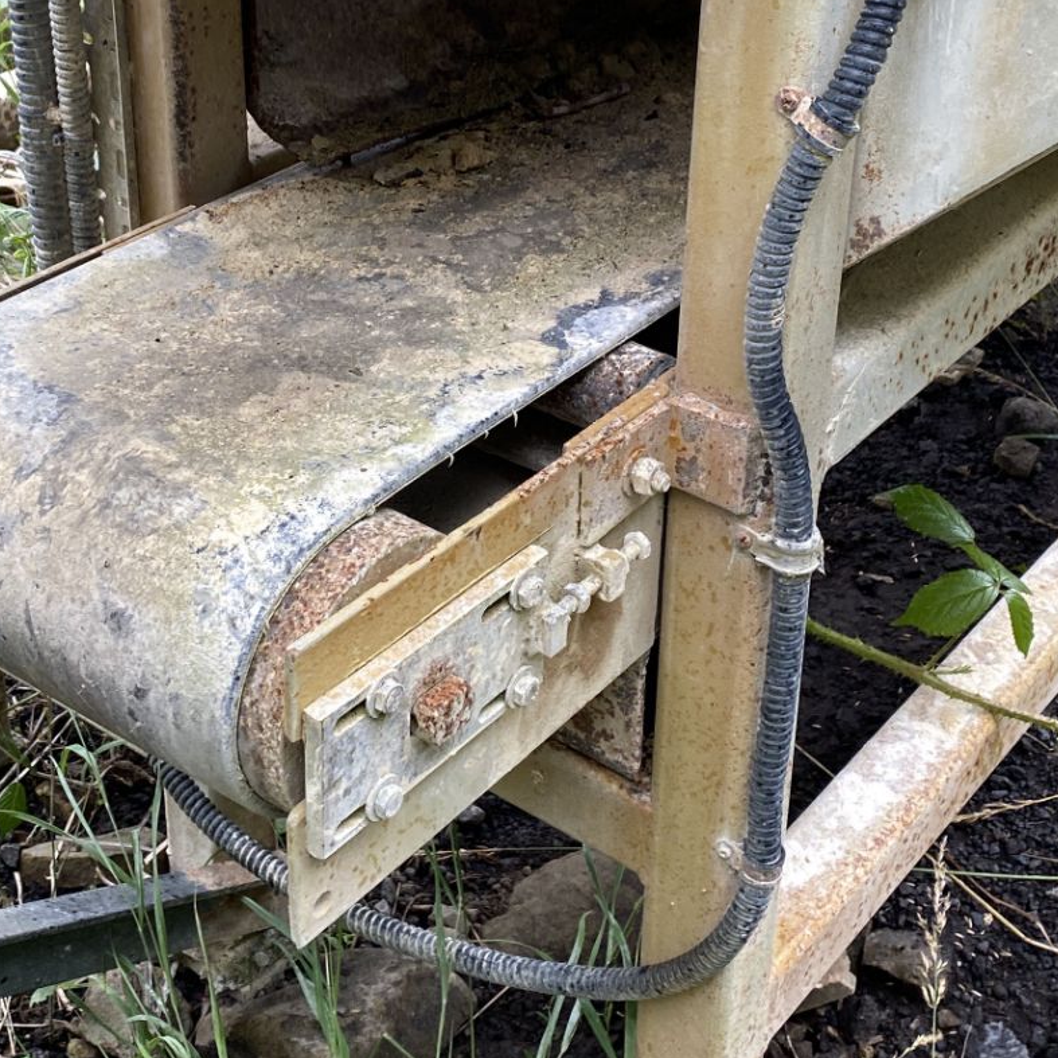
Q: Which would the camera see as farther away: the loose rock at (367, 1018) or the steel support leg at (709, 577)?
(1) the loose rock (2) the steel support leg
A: 1
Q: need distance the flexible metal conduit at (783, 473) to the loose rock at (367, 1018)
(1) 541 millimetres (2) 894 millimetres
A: 1
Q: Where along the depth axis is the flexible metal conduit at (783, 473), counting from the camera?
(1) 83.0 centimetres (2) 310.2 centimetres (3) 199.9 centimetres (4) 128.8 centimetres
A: 4
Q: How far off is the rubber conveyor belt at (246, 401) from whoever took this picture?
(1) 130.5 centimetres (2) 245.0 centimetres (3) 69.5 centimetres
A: 1
